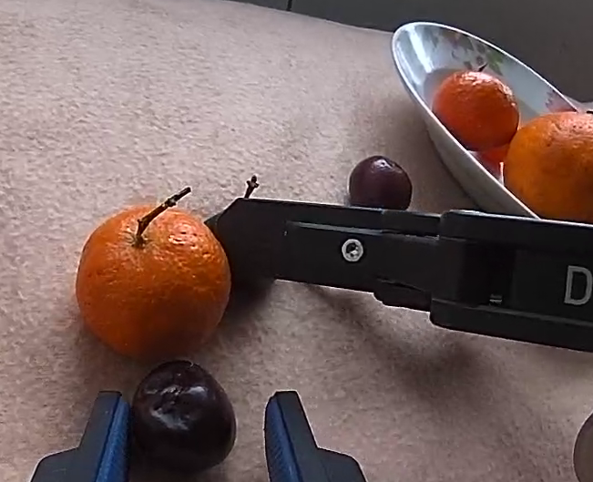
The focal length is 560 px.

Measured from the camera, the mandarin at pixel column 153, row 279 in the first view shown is twelve centimetres away.
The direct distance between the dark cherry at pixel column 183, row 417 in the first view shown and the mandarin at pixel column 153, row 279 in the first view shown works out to three centimetres.
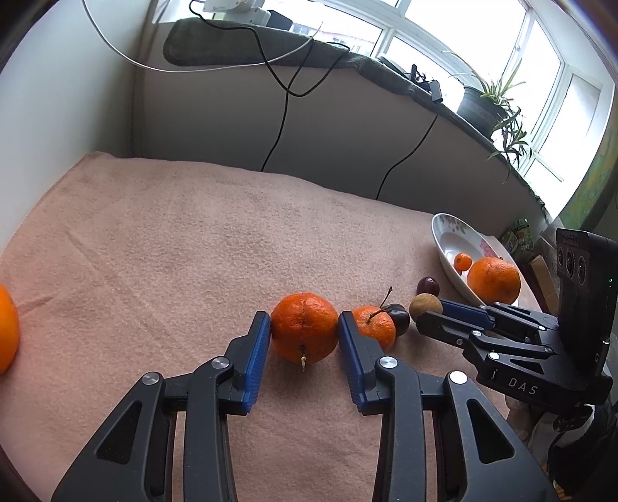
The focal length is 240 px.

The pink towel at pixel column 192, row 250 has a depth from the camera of sixteen centimetres.
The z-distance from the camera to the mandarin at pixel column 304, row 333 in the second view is eleven centimetres.
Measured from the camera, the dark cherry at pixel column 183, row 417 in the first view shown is eleven centimetres away.
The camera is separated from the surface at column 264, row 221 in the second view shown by twenty-one centimetres.
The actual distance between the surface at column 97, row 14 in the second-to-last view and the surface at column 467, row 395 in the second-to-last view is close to twenty-two centimetres.
